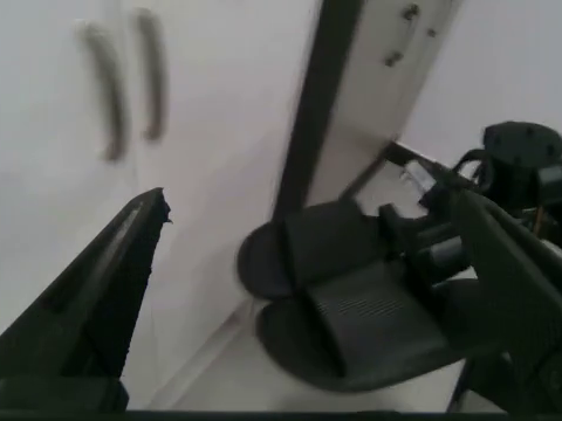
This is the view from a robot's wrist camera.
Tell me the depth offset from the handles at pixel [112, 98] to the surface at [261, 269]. by 0.144 metres
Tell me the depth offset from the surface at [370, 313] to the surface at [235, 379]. by 0.461 metres
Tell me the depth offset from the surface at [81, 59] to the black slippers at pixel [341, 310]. by 0.121 metres
